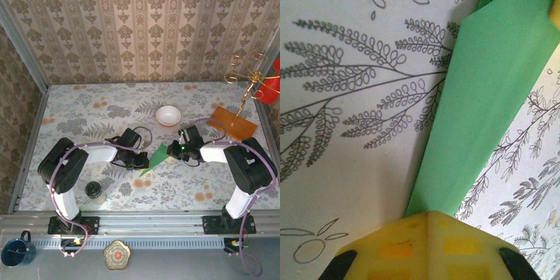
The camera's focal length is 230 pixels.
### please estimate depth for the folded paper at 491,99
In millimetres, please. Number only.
91

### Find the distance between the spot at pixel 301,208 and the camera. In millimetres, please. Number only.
63

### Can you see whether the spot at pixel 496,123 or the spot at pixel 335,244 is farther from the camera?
spot at pixel 496,123

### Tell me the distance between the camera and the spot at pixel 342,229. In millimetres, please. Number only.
73

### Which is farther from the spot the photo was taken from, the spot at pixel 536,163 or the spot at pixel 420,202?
spot at pixel 536,163

